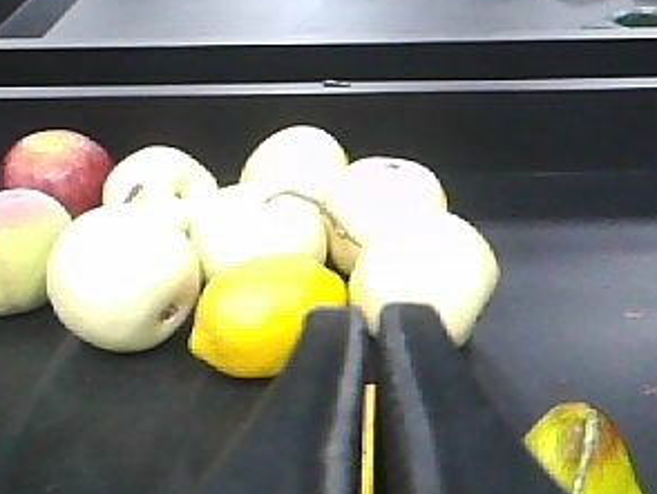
[INFO] point 70,168 depth value: 75.1 centimetres
[INFO] point 483,16 rearward offset from point 423,217: 56.3 centimetres
[INFO] real distance point 483,16 to point 94,5: 45.2 centimetres
[INFO] point 432,425 depth: 9.2 centimetres
[INFO] camera depth of point 570,119: 83.3 centimetres
[INFO] measured depth of point 562,475: 43.6 centimetres
